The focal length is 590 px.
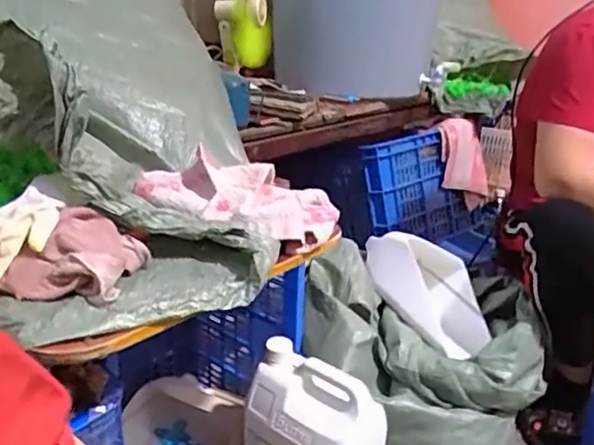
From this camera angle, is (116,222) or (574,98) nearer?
(116,222)

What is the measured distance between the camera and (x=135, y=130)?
0.85 meters

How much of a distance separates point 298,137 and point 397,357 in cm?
52.8

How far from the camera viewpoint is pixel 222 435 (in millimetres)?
1047

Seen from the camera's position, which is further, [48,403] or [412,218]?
[412,218]

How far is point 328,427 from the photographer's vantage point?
83.9cm

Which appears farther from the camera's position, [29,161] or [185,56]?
[185,56]

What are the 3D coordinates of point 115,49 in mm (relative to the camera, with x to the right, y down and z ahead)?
(-290, -276, 945)

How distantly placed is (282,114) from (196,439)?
644mm

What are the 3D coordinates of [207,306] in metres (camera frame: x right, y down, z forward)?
(-0.092, 0.086, 0.601)

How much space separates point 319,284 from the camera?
40.09 inches

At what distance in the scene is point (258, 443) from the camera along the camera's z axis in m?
0.89

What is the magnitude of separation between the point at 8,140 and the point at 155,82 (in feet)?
0.95

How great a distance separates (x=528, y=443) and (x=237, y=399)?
598 millimetres

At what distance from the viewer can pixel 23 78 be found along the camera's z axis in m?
0.68

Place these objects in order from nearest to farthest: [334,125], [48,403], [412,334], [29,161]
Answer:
[48,403] → [29,161] → [412,334] → [334,125]

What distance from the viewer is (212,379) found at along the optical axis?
1.15 m

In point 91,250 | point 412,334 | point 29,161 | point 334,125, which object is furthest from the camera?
point 334,125

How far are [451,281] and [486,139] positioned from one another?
1.19 metres

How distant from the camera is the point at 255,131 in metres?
1.20

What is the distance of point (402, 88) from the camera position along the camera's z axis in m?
1.84

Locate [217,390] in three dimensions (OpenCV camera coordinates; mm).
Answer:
(-148, 314, 1107)

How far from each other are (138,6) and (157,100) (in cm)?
24.9
